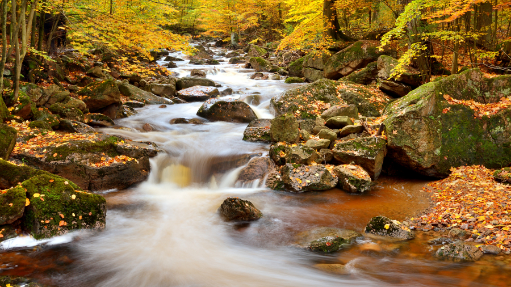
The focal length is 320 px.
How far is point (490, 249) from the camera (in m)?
4.371
